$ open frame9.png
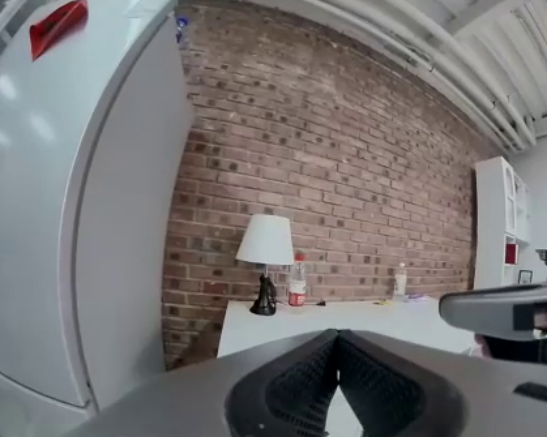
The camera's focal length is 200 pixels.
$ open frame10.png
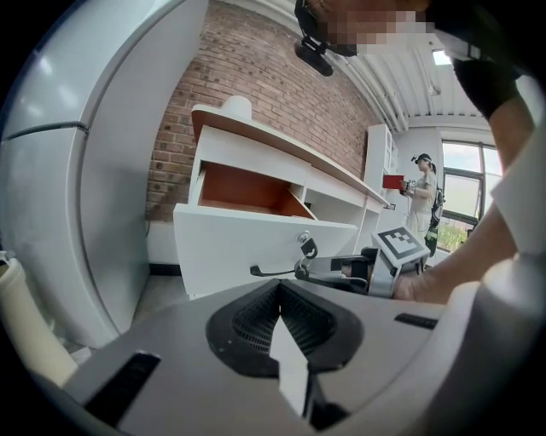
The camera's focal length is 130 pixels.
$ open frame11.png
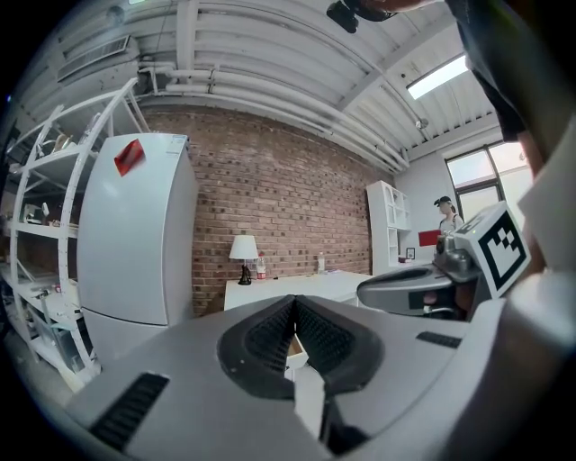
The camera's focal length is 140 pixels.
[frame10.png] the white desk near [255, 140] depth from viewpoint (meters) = 0.292
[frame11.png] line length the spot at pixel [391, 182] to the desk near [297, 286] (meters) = 3.022
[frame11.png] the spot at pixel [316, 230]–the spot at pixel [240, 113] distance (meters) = 1.592
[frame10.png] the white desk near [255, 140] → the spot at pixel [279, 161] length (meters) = 0.085
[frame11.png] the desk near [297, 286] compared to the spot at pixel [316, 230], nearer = desk near [297, 286]
